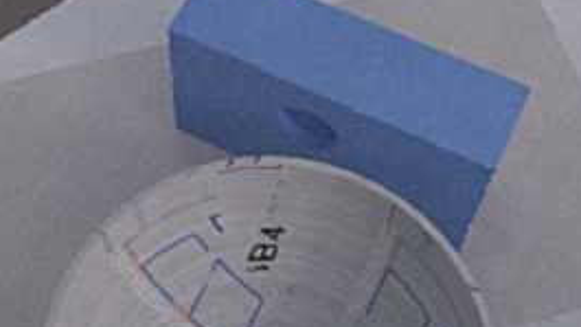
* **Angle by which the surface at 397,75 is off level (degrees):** 0°
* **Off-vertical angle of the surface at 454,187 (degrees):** 0°
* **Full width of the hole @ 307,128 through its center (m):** 0.039m
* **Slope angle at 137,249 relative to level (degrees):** 72°
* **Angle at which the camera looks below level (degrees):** 63°
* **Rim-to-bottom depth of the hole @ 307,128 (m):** 0.008m
